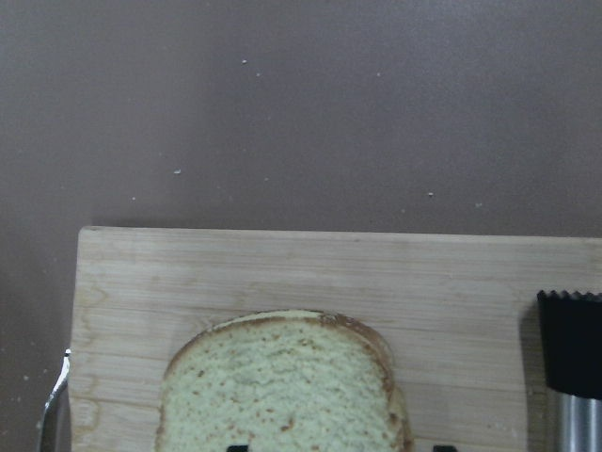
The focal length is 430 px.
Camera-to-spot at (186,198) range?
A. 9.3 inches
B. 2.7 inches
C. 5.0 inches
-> A
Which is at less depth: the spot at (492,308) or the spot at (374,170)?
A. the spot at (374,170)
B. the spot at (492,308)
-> B
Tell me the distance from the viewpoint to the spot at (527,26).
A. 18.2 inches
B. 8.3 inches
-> B
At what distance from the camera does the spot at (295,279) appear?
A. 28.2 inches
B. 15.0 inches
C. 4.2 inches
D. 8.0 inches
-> D
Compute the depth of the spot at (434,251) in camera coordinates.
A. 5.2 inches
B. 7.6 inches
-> B
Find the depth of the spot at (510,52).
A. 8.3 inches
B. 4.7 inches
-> A
